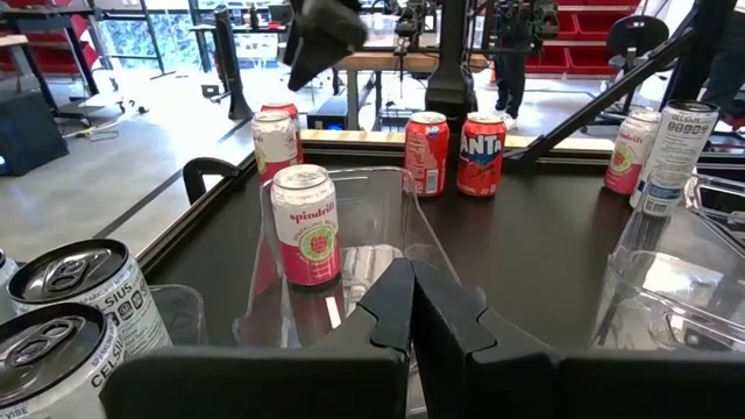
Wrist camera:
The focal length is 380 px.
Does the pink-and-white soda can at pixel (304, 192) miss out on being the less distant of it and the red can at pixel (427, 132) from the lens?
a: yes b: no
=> b
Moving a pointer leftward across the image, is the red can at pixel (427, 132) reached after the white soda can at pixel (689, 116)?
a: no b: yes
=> b
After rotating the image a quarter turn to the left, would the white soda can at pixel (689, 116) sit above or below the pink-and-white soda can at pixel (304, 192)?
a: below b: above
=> b
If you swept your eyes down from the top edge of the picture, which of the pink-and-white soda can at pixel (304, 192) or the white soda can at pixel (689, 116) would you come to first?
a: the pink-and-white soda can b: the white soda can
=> b
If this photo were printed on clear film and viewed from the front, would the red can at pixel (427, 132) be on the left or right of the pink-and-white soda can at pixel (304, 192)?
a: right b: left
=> a
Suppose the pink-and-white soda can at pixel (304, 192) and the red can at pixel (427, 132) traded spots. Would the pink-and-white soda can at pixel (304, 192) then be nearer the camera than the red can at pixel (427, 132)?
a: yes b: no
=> b
